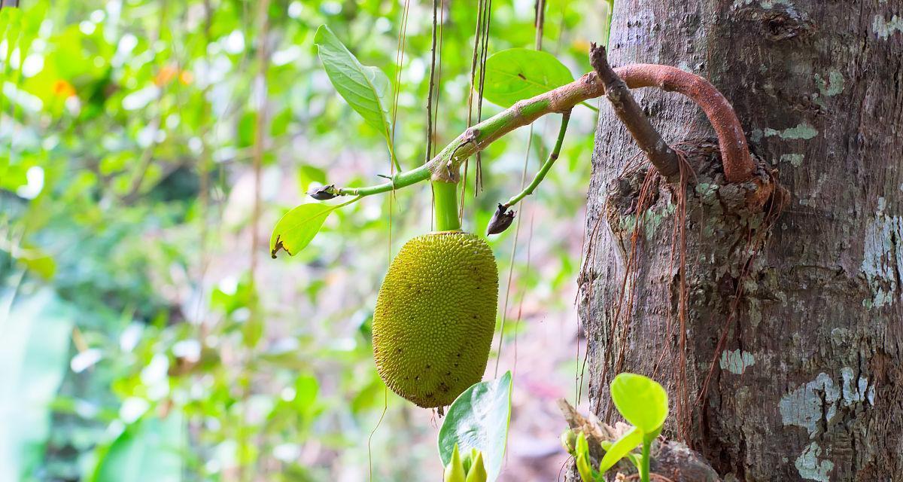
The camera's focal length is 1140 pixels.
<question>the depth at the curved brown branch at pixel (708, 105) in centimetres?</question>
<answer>107.7 centimeters</answer>
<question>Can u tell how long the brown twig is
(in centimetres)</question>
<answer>14.0 centimeters</answer>
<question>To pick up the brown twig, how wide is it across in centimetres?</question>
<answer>2.1 centimeters</answer>
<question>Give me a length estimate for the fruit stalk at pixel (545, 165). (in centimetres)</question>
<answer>12.4 centimeters</answer>
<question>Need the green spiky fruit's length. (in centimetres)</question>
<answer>18.9 centimeters</answer>
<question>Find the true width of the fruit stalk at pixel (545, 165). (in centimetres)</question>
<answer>1.0 centimeters</answer>
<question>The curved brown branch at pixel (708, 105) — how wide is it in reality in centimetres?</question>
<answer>2.3 centimeters</answer>
